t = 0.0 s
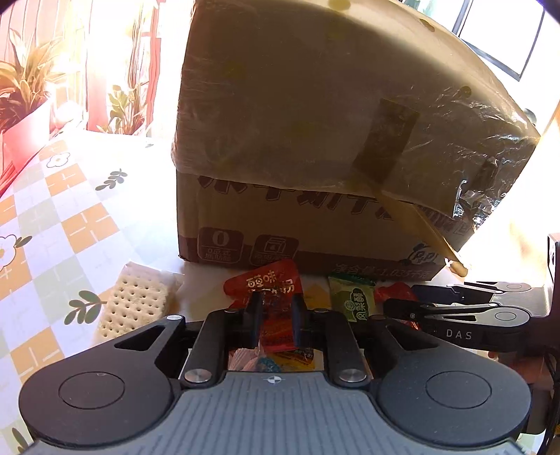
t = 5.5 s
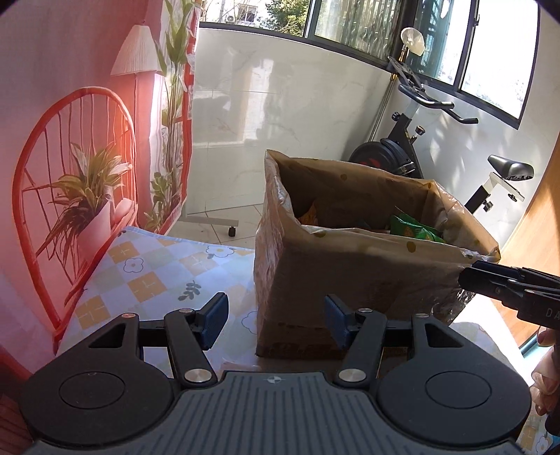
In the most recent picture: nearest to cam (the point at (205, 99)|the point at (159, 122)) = the point at (159, 122)
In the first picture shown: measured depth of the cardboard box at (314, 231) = 0.20 metres
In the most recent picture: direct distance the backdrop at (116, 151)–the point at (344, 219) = 0.48 metres
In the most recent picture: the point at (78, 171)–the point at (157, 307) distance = 0.27 metres
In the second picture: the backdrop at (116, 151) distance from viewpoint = 0.47 metres
